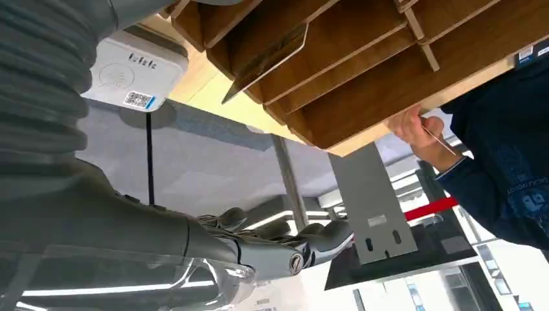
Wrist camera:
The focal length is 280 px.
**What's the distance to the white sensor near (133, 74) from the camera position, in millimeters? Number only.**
245

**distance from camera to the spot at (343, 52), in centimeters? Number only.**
16.6

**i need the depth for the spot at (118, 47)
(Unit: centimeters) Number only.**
21.9

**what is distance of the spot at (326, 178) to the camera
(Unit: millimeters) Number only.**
2921

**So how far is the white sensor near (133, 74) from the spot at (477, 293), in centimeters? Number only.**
305.5

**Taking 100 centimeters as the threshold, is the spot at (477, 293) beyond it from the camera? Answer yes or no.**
yes

